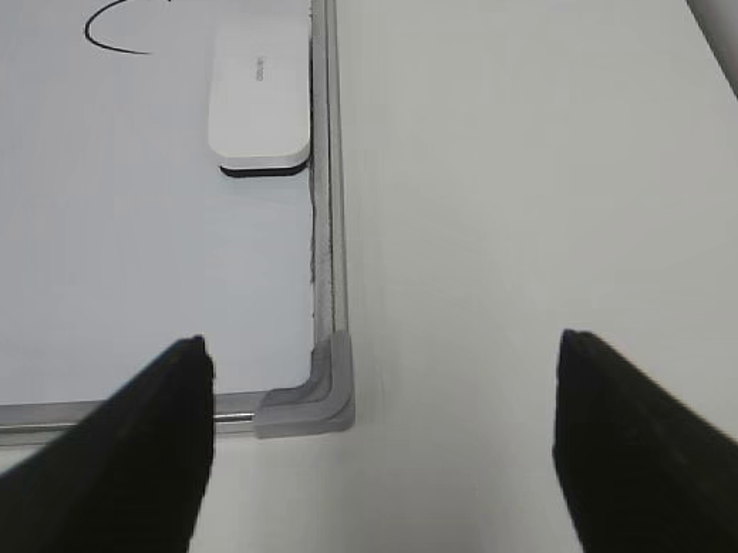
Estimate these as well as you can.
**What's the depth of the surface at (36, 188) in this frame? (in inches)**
17.0 inches

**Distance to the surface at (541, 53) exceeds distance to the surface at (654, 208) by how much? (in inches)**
3.2 inches

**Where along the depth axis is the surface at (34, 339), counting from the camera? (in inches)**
14.7 inches

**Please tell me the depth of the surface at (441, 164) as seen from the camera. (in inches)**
17.7 inches

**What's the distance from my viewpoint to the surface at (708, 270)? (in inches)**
15.8 inches

